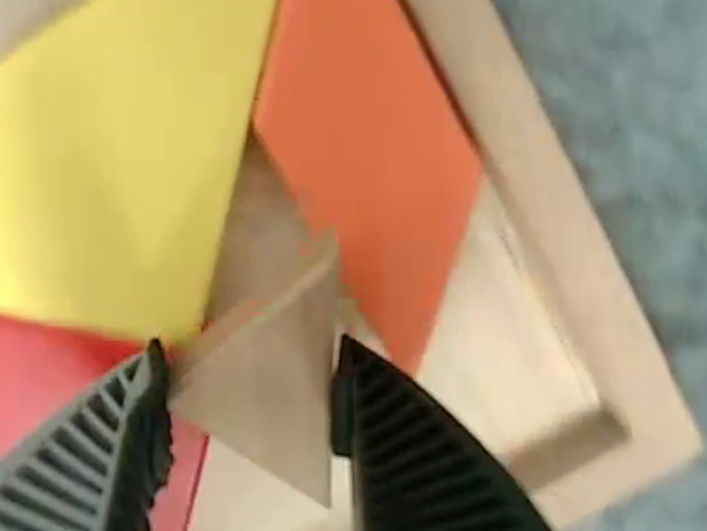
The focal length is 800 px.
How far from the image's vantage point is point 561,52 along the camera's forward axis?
120 mm

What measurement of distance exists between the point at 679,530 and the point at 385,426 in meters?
0.079

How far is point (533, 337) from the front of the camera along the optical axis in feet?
0.440

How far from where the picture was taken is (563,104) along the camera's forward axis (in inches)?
4.80

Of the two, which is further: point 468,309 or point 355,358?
point 468,309

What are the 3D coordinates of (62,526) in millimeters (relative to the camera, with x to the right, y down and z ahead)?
(-32, 29, 85)

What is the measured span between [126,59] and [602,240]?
75 millimetres

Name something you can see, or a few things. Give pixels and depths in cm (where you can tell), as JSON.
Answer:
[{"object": "tray", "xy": [589, 325], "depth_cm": 13.1}, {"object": "pale triangle", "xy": [272, 385]}, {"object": "yellow triangle", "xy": [62, 147], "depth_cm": 10.3}]

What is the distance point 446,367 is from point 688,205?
4.5cm

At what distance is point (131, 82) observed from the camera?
101 millimetres

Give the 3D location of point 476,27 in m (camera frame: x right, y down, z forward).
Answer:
(0.017, -0.032, 0.112)

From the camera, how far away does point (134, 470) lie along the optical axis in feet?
0.314

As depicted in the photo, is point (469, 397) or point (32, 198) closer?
point (32, 198)

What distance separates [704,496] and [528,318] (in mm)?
50

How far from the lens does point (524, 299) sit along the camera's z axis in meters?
0.132

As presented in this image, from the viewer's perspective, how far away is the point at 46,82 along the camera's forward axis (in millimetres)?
100

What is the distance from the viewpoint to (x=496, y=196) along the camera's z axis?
0.124m
